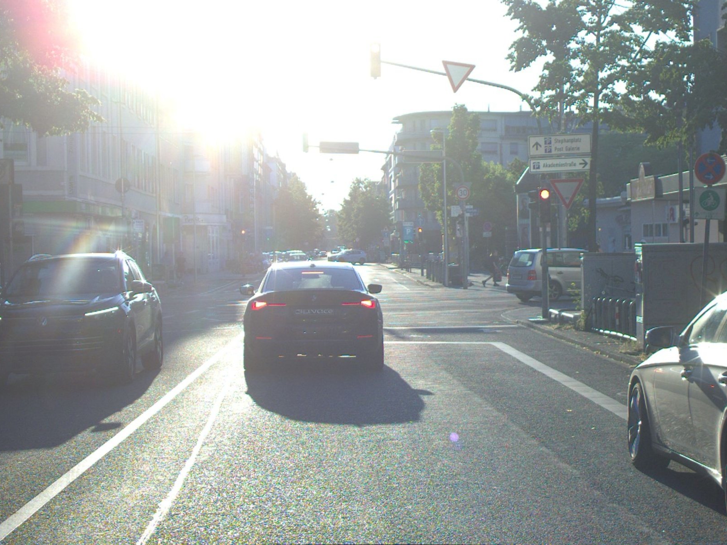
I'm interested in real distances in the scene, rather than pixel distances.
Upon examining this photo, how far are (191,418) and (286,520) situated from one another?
603 cm

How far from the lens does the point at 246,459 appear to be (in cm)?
1154

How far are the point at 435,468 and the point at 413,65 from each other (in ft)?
85.5

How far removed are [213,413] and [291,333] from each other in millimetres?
4751

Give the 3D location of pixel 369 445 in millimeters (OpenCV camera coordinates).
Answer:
(49, 1407, 12731)

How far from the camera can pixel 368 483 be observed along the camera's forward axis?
1039 cm

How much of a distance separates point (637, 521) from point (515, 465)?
7.75 feet

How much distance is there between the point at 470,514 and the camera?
30.2ft

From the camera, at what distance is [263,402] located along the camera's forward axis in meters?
16.2

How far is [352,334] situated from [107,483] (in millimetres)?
9575

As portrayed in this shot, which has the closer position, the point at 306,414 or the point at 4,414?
the point at 306,414

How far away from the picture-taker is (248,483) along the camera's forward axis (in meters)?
10.4

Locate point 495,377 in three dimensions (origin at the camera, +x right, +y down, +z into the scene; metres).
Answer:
(1.68, 1.32, 19.74)

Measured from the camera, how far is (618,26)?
30.9 m

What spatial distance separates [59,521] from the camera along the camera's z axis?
29.3 feet

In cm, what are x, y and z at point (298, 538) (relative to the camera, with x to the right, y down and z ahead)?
(-35, 141, 828)

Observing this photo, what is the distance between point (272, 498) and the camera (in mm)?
9677

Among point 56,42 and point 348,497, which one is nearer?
point 348,497

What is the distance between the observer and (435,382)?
61.7ft

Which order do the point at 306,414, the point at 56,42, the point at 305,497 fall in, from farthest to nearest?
1. the point at 56,42
2. the point at 306,414
3. the point at 305,497

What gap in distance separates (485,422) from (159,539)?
632 centimetres

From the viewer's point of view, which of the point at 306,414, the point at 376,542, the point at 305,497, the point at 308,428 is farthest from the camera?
the point at 306,414

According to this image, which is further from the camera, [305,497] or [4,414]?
[4,414]
